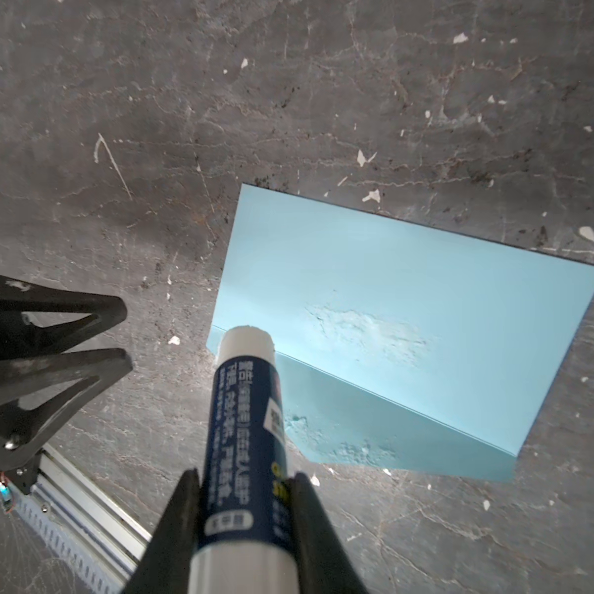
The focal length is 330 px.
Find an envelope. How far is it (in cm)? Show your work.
Position in the image: (422, 324)
Endpoints: (368, 465), (423, 226)
Apparent span = √((423 - 368)² + (465 - 226)²) = 245 px
True span ≈ 16.0 cm
Distance = focal length × true span / apparent span = 330 × 16.0 / 245 = 21.6 cm
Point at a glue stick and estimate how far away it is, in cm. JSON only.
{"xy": [244, 560], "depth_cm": 6.3}
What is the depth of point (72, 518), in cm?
39.8
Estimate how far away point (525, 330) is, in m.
0.191
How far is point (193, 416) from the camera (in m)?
0.304
